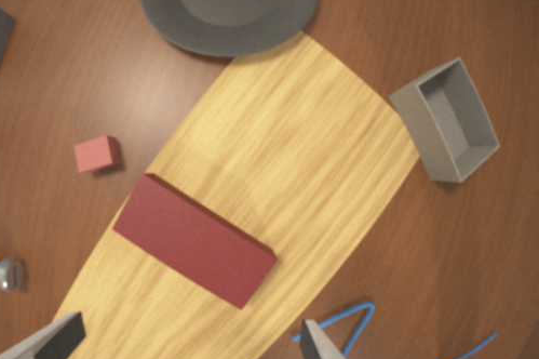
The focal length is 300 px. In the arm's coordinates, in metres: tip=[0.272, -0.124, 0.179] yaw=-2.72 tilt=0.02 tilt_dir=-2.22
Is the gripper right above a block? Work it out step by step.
Block: pixel (194, 240)
Where the gripper would land: (209, 249)
Gap right in the picture ~ -0.011 m
Gap up in the picture ~ 0.007 m
Picture right, in the arm's axes = (cos(yaw), sin(yaw)) = (cos(-2.72), sin(-2.72)) = (-0.912, -0.409)
Picture up, in the arm's axes = (-sin(yaw), cos(yaw)) = (0.409, -0.912)
Move = gap right * picture right + gap up * picture up = -0.011 * (-0.912, -0.409) + 0.007 * (0.409, -0.912) = (0.013, -0.002) m
New position = tip + move = (0.272, -0.124) + (0.013, -0.002) = (0.285, -0.126) m
Length of the move = sqrt(0.013**2 + (-0.002)**2) = 0.013 m
Lined up (within 0.02 m)? 0.013 < 0.02, so yes
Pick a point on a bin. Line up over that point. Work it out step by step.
Bin: pixel (452, 118)
Where the gripper would land: (209, 249)
Gap right in the picture ~ 0.259 m
Gap up in the picture ~ 0.127 m
Picture right, in the arm's axes = (cos(yaw), sin(yaw)) = (cos(-2.72), sin(-2.72)) = (-0.912, -0.409)
Picture up, in the arm's axes = (-sin(yaw), cos(yaw)) = (0.409, -0.912)
Move = gap right * picture right + gap up * picture up = 0.259 * (-0.912, -0.409) + 0.127 * (0.409, -0.912) = (-0.184, -0.222) m
New position = tip + move = (0.272, -0.124) + (-0.184, -0.222) = (0.088, -0.346) m
Length of the move = sqrt((-0.184)**2 + (-0.222)**2) = 0.288 m
Lined up to begin with (within 0.02 m)? 0.288 >= 0.02, so no
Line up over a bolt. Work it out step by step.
Bolt: pixel (3, 271)
Where the gripper would land: (209, 249)
Gap right in the picture ~ -0.217 m
Gap up in the picture ~ -0.033 m
Picture right, in the arm's axes = (cos(yaw), sin(yaw)) = (cos(-2.72), sin(-2.72)) = (-0.912, -0.409)
Picture up, in the arm's axes = (-sin(yaw), cos(yaw)) = (0.409, -0.912)
Move = gap right * picture right + gap up * picture up = -0.217 * (-0.912, -0.409) + (-0.033) * (0.409, -0.912) = (0.184, 0.119) m
New position = tip + move = (0.272, -0.124) + (0.184, 0.119) = (0.456, -0.005) m
Length of the move = sqrt(0.184**2 + 0.119**2) = 0.219 m
Lined up to begin with (within 0.02 m)? 0.219 >= 0.02, so no
